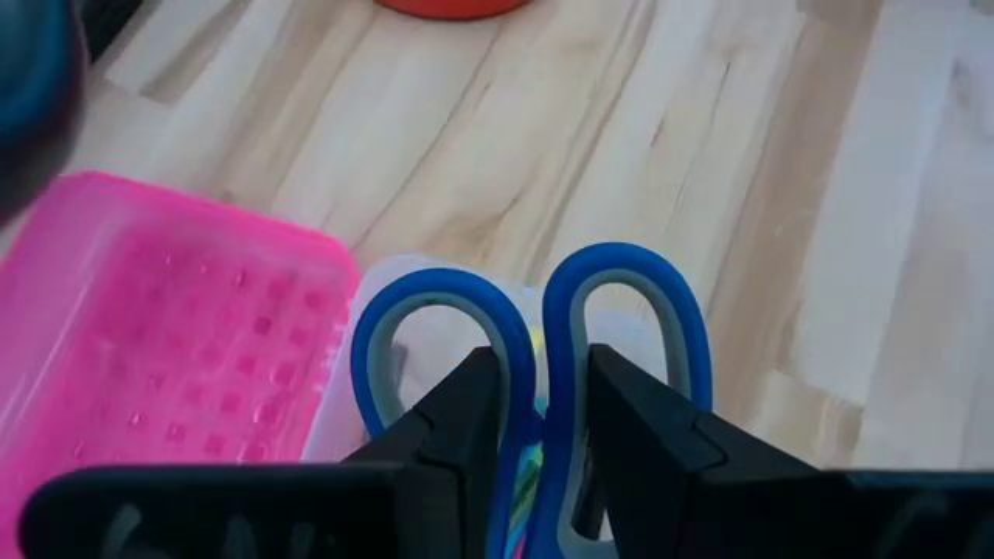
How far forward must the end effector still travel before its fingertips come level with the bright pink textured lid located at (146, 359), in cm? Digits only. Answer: 9.2
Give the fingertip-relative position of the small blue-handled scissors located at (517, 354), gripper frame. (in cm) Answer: left by 0.6, up by 0.6 and back by 0.3
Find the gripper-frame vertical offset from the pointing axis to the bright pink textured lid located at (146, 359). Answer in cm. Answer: down by 4.7
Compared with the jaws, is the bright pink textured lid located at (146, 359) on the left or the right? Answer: left
